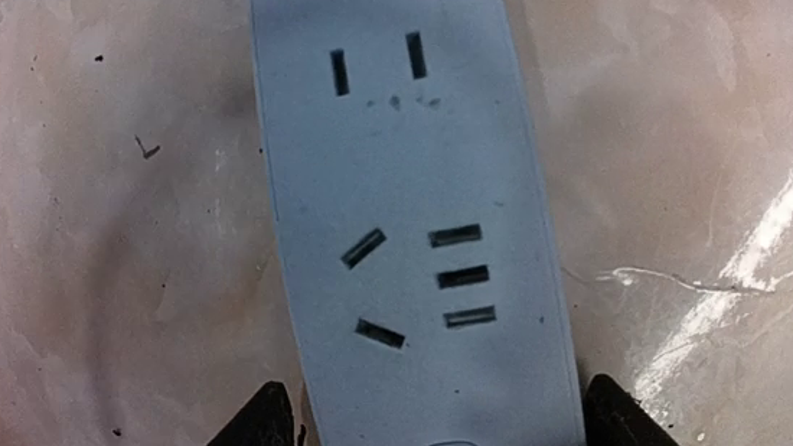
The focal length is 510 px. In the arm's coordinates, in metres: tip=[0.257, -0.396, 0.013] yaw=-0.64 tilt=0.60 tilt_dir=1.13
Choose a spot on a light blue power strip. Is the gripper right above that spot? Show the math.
Light blue power strip: at (401, 137)
Spot straight below the gripper: (436, 404)
Error right in the picture ≈ -0.001 m
Error up in the picture ≈ 0.050 m
Picture right, in the arm's axes = (cos(yaw), sin(yaw)) = (cos(-0.64), sin(-0.64)) = (0.802, -0.597)
Picture up, in the arm's axes = (-sin(yaw), cos(yaw)) = (0.597, 0.802)
Move = error right · picture right + error up · picture up = -0.001 · (0.802, -0.597) + 0.050 · (0.597, 0.802) = (0.029, 0.041) m
Goal = tip + move = (0.257, -0.396) + (0.029, 0.041) = (0.286, -0.355) m
Distance to move = √(0.029² + 0.041²) = 0.050 m
Lined up (within 0.02 m)? 0.050 ≥ 0.02, so no
